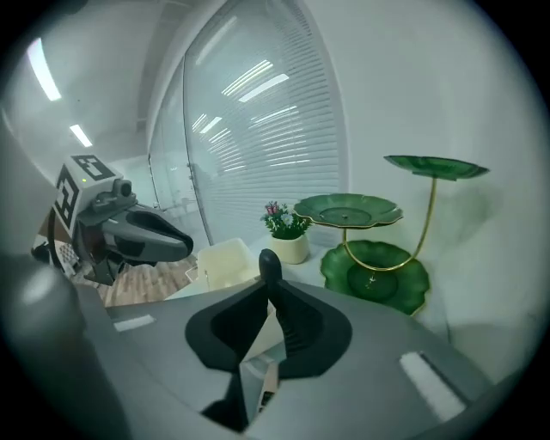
Depth to the spot at <341, 285>, please.
(A) 166 millimetres (B) 247 millimetres
(B)
Depth to the cream container @ <226, 263>, please.
(A) 176 millimetres (B) 89 millimetres (C) 346 millimetres
(C)
Depth to the spot at <357, 145>, please.
(A) 501 millimetres (B) 275 millimetres (C) 151 millimetres
(B)
Depth to the spot at <259, 309>, please.
(A) 91 millimetres (B) 54 millimetres
(A)
Depth to the spot at <292, 163>, please.
(A) 1083 millimetres (B) 685 millimetres (C) 434 millimetres
(C)
